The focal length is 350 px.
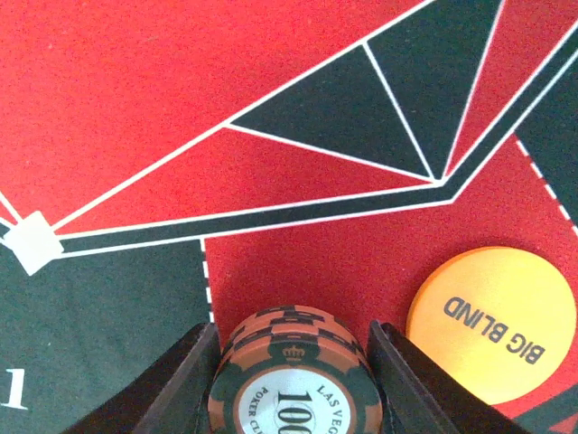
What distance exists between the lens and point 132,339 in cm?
10.1

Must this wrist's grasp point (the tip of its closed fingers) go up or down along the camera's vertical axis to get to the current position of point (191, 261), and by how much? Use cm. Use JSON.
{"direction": "up", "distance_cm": 2.2}

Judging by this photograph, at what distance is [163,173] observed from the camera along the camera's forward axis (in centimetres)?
9.1

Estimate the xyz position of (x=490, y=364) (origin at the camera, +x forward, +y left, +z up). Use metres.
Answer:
(0.102, -0.060, -0.043)

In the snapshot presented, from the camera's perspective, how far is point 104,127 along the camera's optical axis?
89mm

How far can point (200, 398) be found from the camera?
86mm

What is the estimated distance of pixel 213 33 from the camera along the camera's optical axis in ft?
0.28

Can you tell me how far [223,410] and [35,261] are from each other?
6.5 centimetres

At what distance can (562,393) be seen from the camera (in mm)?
110

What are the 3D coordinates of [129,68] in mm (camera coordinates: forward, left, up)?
(86, 39, 37)

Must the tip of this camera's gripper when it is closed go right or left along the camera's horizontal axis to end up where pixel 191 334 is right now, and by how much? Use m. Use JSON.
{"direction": "left", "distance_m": 0.025}

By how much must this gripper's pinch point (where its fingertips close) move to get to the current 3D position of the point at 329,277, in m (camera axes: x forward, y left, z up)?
(0.004, -0.010, 0.018)

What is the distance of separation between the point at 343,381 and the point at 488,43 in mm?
89

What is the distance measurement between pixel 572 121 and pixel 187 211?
0.10 meters

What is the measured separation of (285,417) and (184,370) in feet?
0.08

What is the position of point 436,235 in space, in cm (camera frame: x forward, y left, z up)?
(9.7, -4.1, -0.5)

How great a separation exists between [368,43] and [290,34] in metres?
0.02

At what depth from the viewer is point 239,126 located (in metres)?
0.09

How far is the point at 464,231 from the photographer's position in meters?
0.10

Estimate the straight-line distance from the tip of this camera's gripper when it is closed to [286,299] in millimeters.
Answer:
12

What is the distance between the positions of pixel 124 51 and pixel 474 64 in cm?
8.7

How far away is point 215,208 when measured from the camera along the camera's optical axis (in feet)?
0.31
